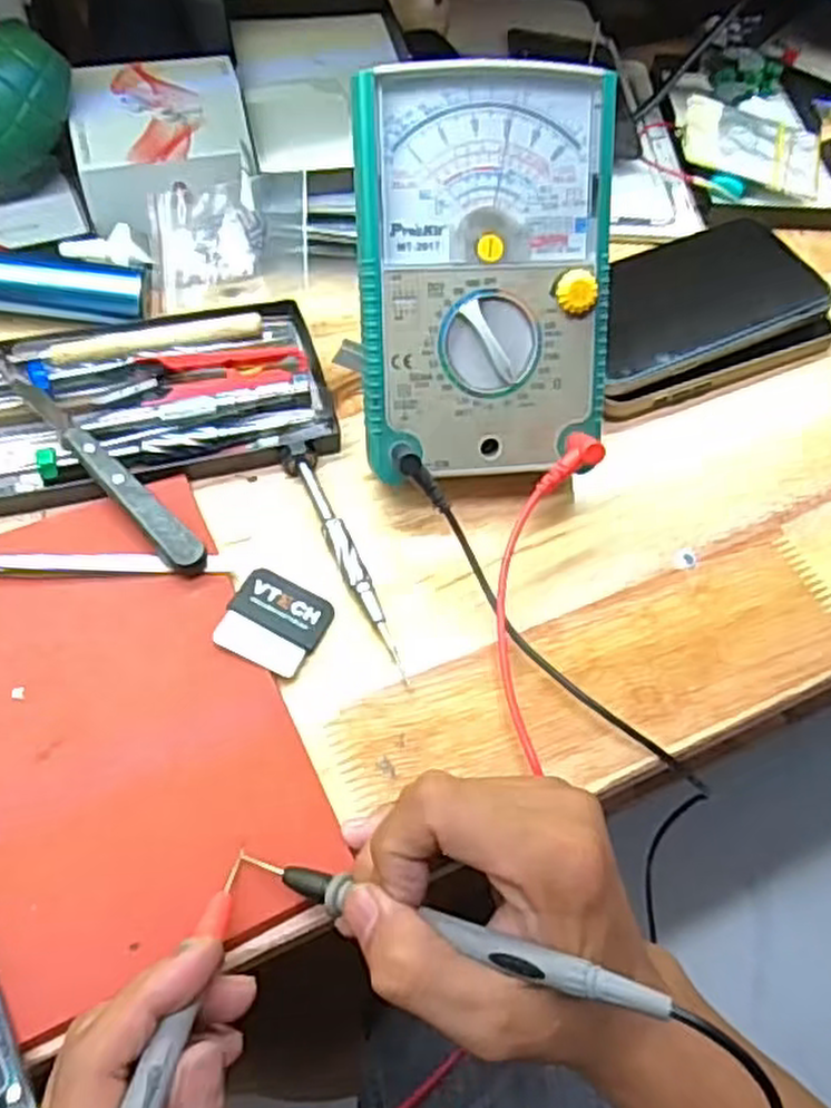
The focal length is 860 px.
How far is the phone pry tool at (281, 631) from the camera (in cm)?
35.4
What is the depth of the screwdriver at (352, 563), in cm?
37.5
